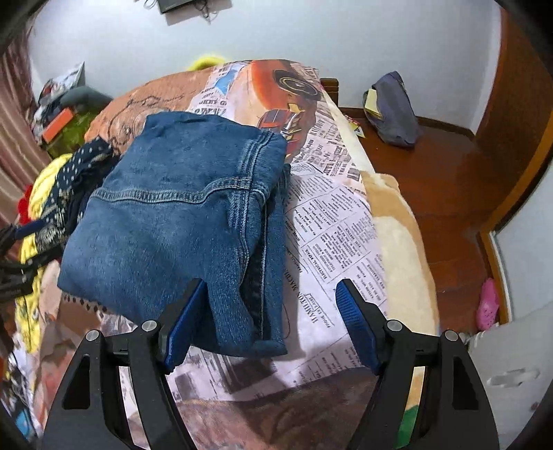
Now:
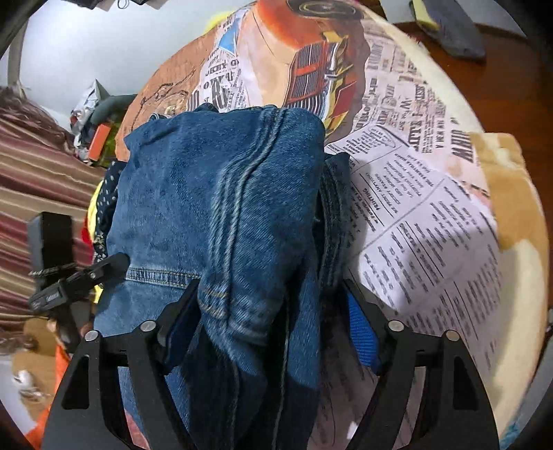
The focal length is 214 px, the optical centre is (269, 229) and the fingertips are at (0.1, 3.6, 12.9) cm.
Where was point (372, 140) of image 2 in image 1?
[302, 168]
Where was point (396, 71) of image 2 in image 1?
[327, 138]
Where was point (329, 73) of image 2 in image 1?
[284, 131]
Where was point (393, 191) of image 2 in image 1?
[311, 188]
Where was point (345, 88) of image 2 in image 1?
[292, 141]
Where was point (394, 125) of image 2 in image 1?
[317, 163]
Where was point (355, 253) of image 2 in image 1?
[290, 209]
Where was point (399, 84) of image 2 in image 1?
[326, 145]
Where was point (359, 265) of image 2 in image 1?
[293, 213]
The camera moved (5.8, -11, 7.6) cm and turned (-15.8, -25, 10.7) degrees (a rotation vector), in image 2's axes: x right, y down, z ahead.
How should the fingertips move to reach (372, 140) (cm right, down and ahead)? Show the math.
Same point in image 1: (302, 168)
Lens distortion: too large to triangulate
Estimated depth ~ 14.4 cm
Right of the camera ~ 8.1 cm
Down from the camera ~ -7.0 cm
Offset = (right, down, depth) - fingertips = (8.1, -7.0, 14.4) - (0.1, 3.6, 12.9) = (8.0, -10.6, 1.5) cm
Between the fingers? no
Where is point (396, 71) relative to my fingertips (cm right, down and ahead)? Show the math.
Same point in image 1: (327, 138)
Lens distortion: too large to triangulate
Estimated depth ~ 16.1 cm
Right of the camera ~ 14.5 cm
Down from the camera ~ -17.9 cm
Offset = (right, down, depth) - fingertips = (14.5, -17.9, 16.1) - (0.1, 3.6, 12.9) = (14.4, -21.5, 3.2) cm
Between the fingers? no
